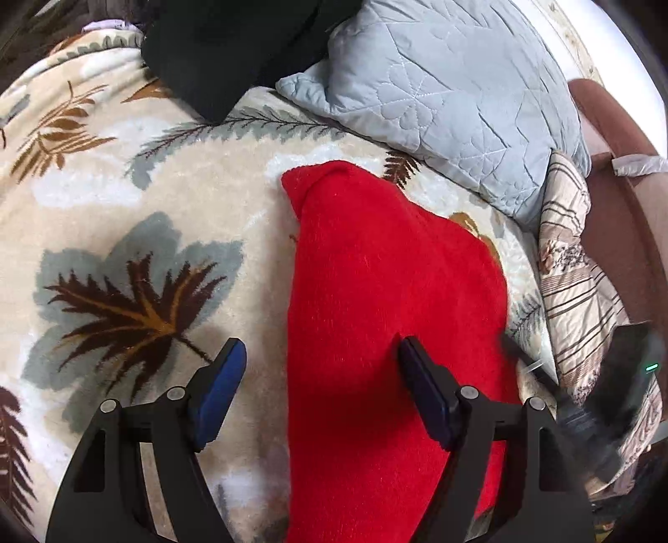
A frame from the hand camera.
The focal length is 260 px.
how far away is point <364, 140> from the camera in this shot

265 mm

is point <137, 150> further away than 80 mm from cam
(Y/N)

Y

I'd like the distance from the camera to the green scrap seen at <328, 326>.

I don't see the green scrap anywhere in the frame.

Find the distance between the grey quilted pillow seen at <437, 83> and the camera.

203 mm

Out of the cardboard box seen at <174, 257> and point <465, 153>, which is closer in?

This image doesn't seem to have a cardboard box in it.

